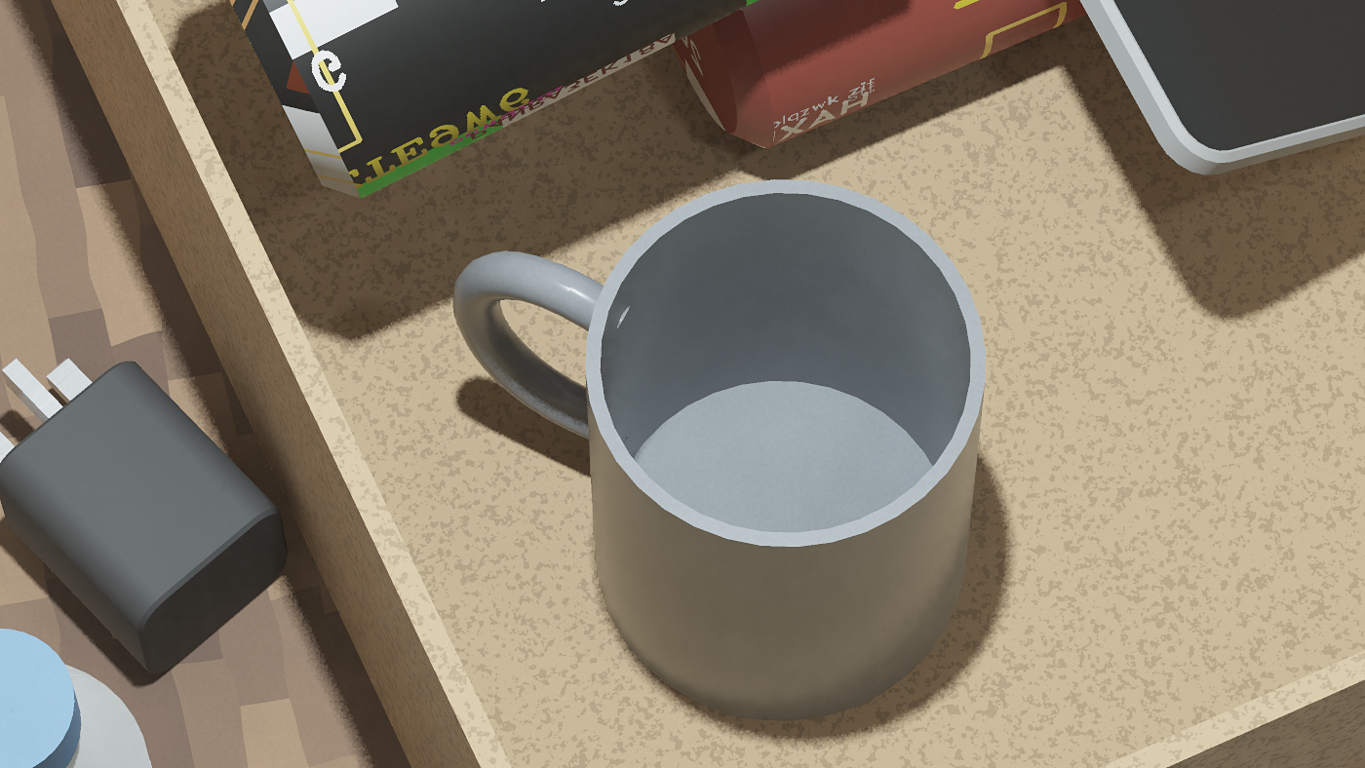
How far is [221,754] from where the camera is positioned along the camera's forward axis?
126.1cm

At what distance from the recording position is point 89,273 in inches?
51.40

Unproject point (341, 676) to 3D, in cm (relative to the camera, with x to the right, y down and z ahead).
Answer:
(-7.3, 6.3, 126.8)

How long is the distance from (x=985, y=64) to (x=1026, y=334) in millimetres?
66

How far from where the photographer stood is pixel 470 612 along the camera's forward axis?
1.270 metres

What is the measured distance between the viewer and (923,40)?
4.183ft

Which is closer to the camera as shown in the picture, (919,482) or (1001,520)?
(919,482)

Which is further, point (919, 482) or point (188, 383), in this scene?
point (188, 383)

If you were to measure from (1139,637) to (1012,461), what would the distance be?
4.9cm

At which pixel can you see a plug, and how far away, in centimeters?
(136, 510), 124.2 centimeters

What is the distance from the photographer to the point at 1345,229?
4.280 feet

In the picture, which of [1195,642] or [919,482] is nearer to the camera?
[919,482]

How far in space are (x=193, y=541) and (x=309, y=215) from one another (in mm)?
99

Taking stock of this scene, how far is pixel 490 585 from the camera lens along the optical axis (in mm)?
1272

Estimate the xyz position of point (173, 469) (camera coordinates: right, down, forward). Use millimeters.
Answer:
(-107, 18, 1246)

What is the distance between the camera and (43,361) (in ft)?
4.256

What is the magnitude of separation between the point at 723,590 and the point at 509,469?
102 mm

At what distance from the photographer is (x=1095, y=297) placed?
1.298 m
